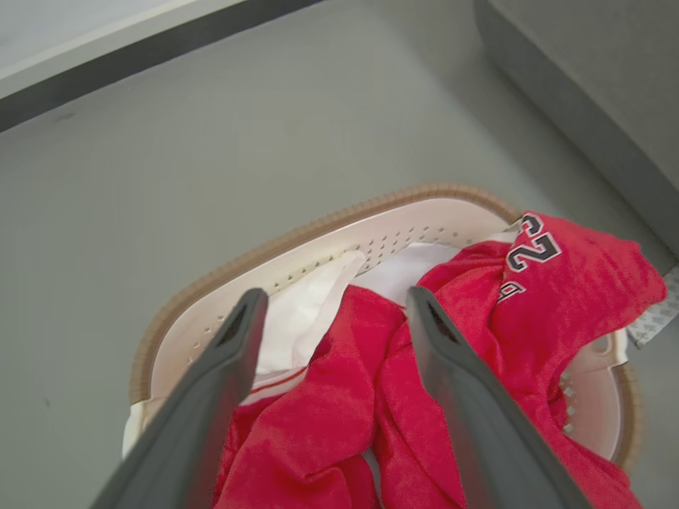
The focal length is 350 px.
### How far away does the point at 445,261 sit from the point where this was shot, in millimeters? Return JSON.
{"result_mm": 295}

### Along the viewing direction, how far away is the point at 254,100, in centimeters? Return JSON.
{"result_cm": 44.1}

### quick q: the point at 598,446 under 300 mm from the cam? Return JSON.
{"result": true}

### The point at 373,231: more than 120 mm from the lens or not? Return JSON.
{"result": true}

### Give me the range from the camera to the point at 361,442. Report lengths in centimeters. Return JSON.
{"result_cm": 22.4}

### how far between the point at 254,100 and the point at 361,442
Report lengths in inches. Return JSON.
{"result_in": 16.0}

